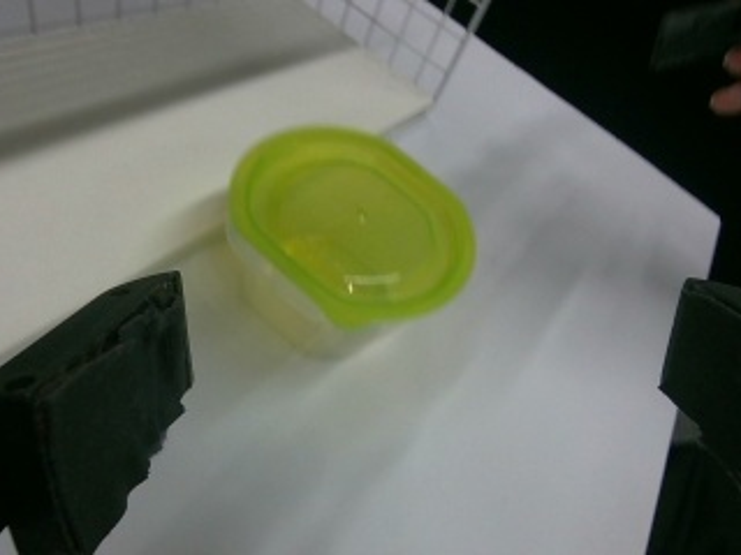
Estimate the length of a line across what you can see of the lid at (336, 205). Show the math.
Actual span ≈ 9.9 cm
Edges: (267, 140), (441, 303)
Span in pixels = √((441 − 267)² + (303 − 140)²) = 238 px
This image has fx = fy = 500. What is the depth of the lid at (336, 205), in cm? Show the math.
Depth = focal length × actual span / span in pixels = 500 × 9.9 / 238 = 20.8 cm
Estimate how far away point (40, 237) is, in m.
0.202
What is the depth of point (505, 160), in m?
0.397
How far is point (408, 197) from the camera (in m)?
0.231
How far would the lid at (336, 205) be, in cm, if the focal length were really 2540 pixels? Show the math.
Depth = focal length × actual span / span in pixels = 2540 × 9.9 / 238 = 105.7 cm
